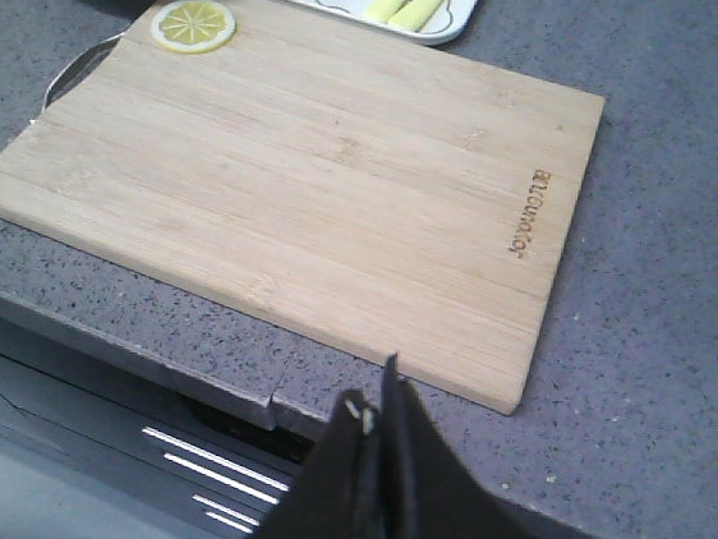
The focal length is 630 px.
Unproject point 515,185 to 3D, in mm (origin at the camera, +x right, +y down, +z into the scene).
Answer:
(95, -51, 380)

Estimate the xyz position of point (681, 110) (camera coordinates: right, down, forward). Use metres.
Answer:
(0.231, -0.114, 0.450)

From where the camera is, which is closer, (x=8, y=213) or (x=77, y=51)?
(x=8, y=213)

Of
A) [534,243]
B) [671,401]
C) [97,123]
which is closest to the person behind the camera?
[671,401]

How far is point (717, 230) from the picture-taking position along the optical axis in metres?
0.390

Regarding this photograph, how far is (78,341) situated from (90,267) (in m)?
0.042

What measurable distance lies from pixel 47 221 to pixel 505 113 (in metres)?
0.286

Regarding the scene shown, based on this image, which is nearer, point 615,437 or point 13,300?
point 615,437

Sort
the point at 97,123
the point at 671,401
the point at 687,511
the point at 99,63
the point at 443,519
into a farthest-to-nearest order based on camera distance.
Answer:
the point at 99,63 > the point at 97,123 > the point at 671,401 > the point at 687,511 > the point at 443,519

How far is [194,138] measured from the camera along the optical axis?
1.283ft

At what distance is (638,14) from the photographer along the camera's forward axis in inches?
20.12

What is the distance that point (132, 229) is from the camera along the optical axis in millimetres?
353

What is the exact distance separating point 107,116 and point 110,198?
0.217ft

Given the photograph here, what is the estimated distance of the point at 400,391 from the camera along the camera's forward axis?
11.1 cm

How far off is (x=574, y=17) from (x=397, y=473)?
50.7 centimetres

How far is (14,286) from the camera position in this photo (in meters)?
0.348

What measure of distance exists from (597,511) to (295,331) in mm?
170

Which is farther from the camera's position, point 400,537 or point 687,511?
point 687,511

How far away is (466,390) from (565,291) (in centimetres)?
9.3

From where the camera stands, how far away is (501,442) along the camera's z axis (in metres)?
0.310

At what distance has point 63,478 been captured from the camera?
3.582 ft

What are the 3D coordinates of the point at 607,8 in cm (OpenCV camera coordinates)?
(20.3, -21.3, 51.3)

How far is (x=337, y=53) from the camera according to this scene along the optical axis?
440 mm
